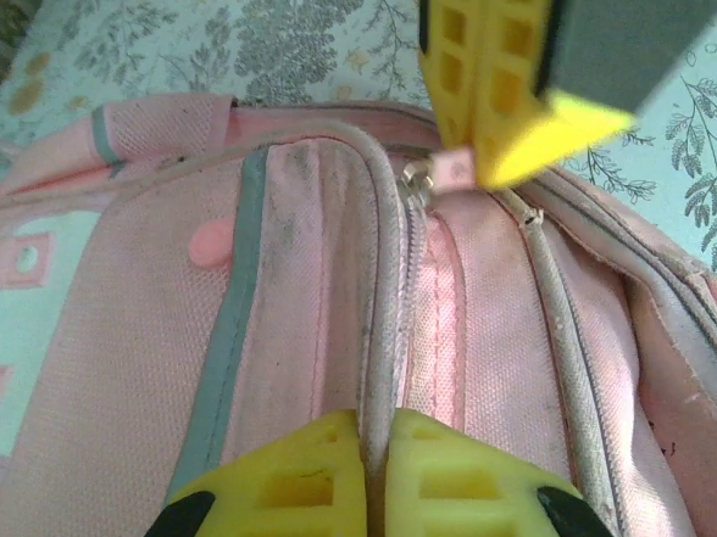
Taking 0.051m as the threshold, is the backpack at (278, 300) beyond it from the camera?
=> yes
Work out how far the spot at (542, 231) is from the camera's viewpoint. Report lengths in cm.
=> approx. 12.9cm
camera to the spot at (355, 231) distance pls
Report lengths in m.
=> approx. 0.109m
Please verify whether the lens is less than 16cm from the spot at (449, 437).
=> yes
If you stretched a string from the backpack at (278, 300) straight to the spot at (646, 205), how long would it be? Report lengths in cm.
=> approx. 19.5cm
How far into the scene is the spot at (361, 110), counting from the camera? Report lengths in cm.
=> approx. 21.0cm
